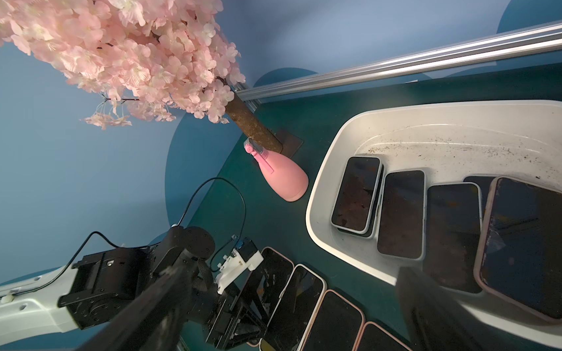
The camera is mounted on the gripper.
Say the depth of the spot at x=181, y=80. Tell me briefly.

I'd estimate 41.1 centimeters.

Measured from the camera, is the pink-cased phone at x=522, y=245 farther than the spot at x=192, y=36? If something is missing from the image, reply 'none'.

no

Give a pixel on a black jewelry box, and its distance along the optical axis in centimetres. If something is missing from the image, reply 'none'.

none

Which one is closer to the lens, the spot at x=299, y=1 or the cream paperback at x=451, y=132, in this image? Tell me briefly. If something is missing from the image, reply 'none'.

none

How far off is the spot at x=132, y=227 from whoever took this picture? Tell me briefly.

72.2 centimeters or so.

